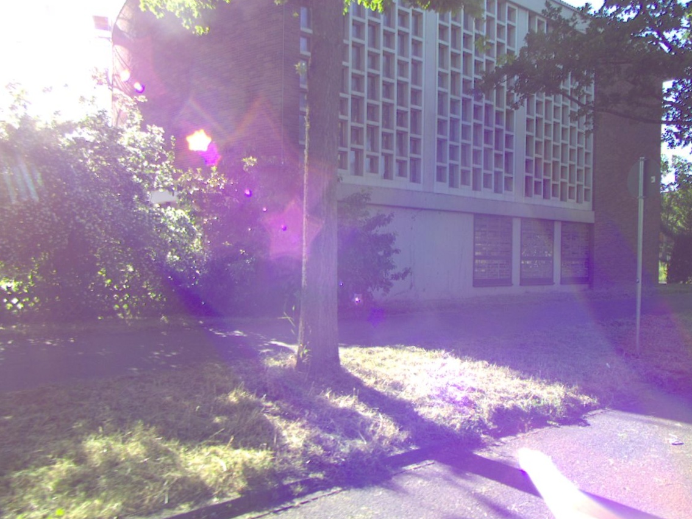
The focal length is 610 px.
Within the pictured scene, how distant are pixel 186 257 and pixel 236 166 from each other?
3769mm

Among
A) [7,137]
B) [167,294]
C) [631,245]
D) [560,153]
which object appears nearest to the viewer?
[7,137]

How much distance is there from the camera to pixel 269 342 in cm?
933

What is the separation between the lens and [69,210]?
32.5ft

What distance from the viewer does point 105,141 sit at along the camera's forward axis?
976 cm

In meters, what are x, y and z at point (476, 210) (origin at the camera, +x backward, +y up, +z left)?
(-19.77, 1.51, -4.21)

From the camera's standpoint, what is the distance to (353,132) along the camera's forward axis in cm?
1666

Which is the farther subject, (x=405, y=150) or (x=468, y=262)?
(x=468, y=262)

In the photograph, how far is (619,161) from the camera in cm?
2517

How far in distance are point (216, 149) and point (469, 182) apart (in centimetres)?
814

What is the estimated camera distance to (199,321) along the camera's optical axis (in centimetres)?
1124

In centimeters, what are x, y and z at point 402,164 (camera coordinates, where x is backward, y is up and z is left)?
(-1779, 266, -163)

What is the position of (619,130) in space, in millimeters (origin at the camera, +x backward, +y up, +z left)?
(-25168, 5069, -11145)

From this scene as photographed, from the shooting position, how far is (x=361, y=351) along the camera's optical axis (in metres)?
7.87

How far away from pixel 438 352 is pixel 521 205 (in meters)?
14.0

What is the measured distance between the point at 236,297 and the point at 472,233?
31.7ft

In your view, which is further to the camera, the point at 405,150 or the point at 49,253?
the point at 405,150

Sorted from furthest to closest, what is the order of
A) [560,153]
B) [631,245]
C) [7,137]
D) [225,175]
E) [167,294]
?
[631,245]
[560,153]
[225,175]
[167,294]
[7,137]

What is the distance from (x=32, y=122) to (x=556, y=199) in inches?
704

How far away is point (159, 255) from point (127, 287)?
121cm

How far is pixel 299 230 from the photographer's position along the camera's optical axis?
13.5 m

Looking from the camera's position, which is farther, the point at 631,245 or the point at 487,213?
the point at 631,245

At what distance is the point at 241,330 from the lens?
10.5m
